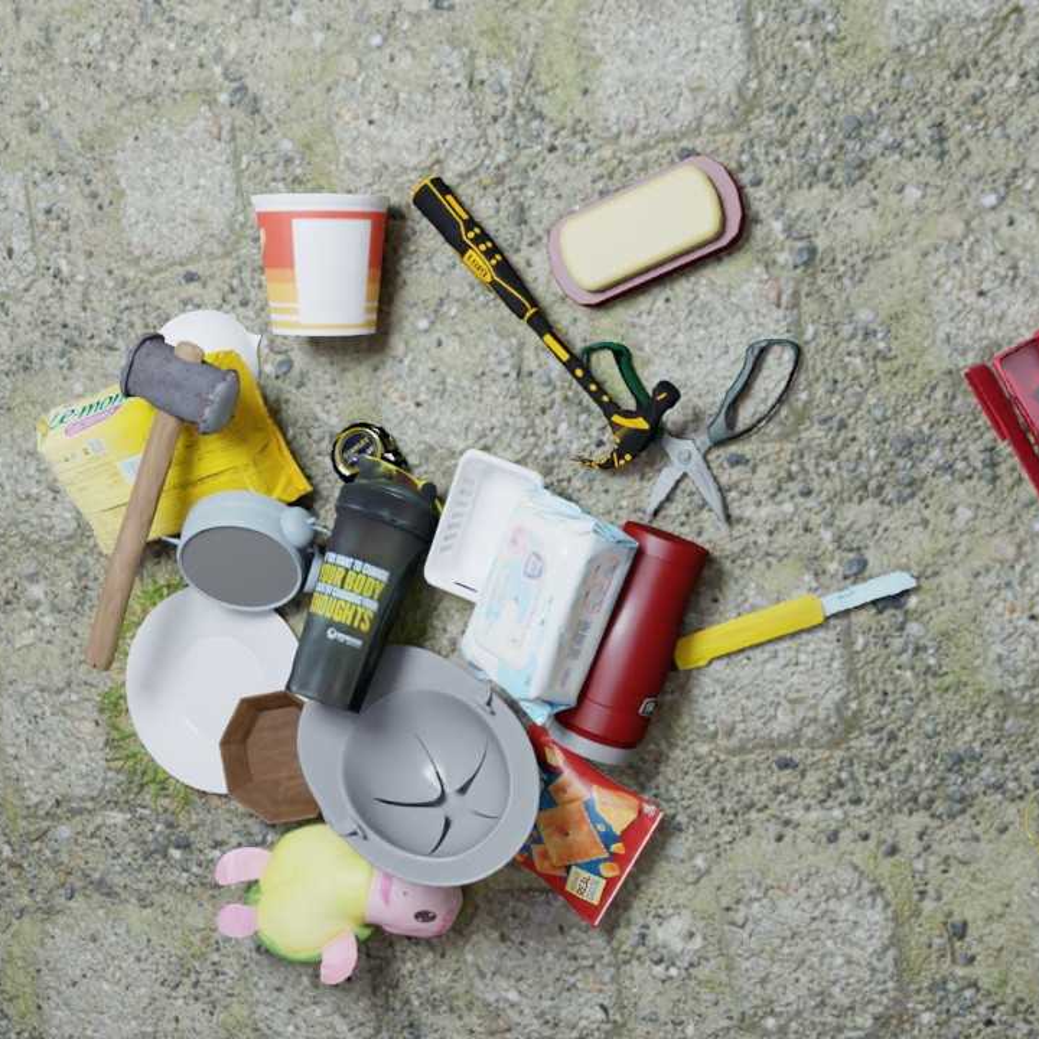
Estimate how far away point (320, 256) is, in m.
1.143
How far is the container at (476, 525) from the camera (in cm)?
119.7
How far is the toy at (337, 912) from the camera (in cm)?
124.5
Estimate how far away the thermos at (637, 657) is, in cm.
114.8
